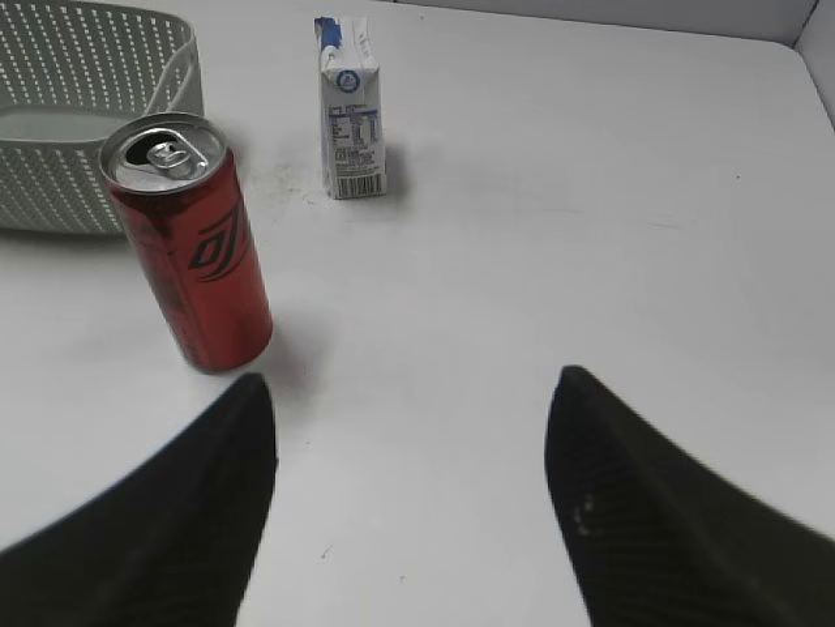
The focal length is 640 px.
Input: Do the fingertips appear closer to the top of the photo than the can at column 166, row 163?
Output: No.
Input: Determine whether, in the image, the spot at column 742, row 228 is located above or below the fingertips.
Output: Above.
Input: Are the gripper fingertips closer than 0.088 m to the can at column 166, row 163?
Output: No.
